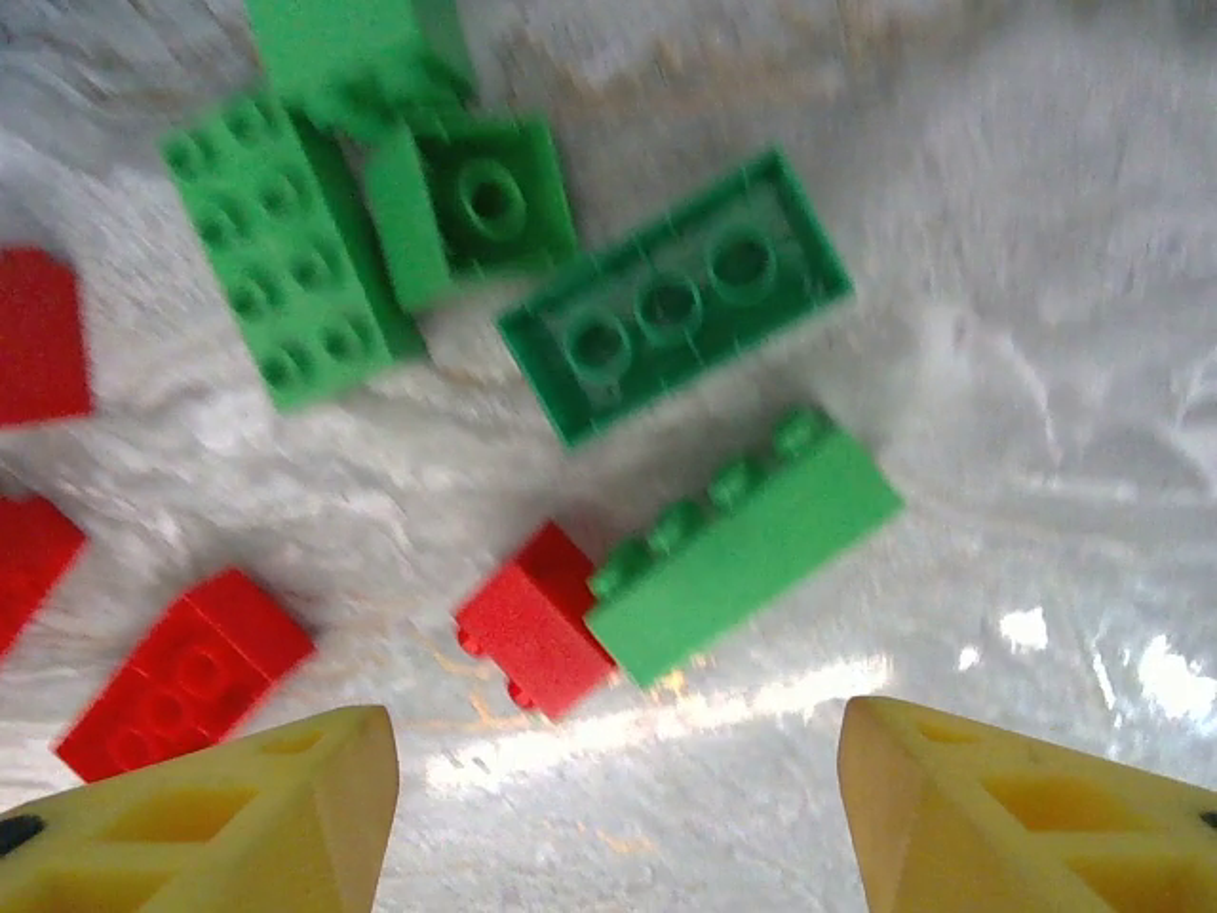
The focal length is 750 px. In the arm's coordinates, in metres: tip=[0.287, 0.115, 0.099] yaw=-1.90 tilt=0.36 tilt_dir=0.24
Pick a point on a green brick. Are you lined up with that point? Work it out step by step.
Green brick: pixel (784, 508)
Spot straight below the gripper: (671, 600)
Error right in the image: about 0.021 m
Error up in the image: about 0.019 m
Image right, in the arm's axes = (cos(yaw), sin(yaw)) = (cos(-1.90), sin(-1.90)) = (-0.323, -0.946)
Image up, in the arm's axes = (-sin(yaw), cos(yaw)) = (0.946, -0.323)
Move = error right * image right + error up * image up = 0.021 * (-0.323, -0.946) + 0.019 * (0.946, -0.323) = (0.011, -0.026) m
Goal = tip + move = (0.287, 0.115) + (0.011, -0.026) = (0.298, 0.089) m
Distance to move = sqrt(0.011^2 + (-0.026)^2) = 0.028 m
Lined up (within 0.02 m)? 0.028 >= 0.02, so no
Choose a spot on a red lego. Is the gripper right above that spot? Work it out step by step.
Red lego: pixel (210, 660)
Spot straight below the gripper: (671, 600)
Error right in the image: about -0.113 m
Error up in the image: about -0.024 m
Image right, in the arm's axes = (cos(yaw), sin(yaw)) = (cos(-1.90), sin(-1.90)) = (-0.323, -0.946)
Image up, in the arm's axes = (-sin(yaw), cos(yaw)) = (0.946, -0.323)
Move = error right * image right + error up * image up = -0.113 * (-0.323, -0.946) + (-0.024) * (0.946, -0.323) = (0.014, 0.115) m
Goal = tip + move = (0.287, 0.115) + (0.014, 0.115) = (0.301, 0.230) m
Distance to move = sqrt(0.014^2 + 0.115^2) = 0.116 m
Lined up (within 0.02 m)? 0.116 >= 0.02, so no
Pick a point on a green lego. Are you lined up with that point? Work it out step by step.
Green lego: pixel (269, 191)
Spot straight below the gripper: (671, 600)
Error right in the image: about -0.083 m
Error up in the image: about 0.083 m
Image right, in the arm's axes = (cos(yaw), sin(yaw)) = (cos(-1.90), sin(-1.90)) = (-0.323, -0.946)
Image up, in the arm's axes = (-sin(yaw), cos(yaw)) = (0.946, -0.323)
Move = error right * image right + error up * image up = -0.083 * (-0.323, -0.946) + 0.083 * (0.946, -0.323) = (0.105, 0.052) m
Goal = tip + move = (0.287, 0.115) + (0.105, 0.052) = (0.392, 0.167) m
Distance to move = sqrt(0.105^2 + 0.052^2) = 0.117 m
Lined up (within 0.02 m)? 0.117 >= 0.02, so no
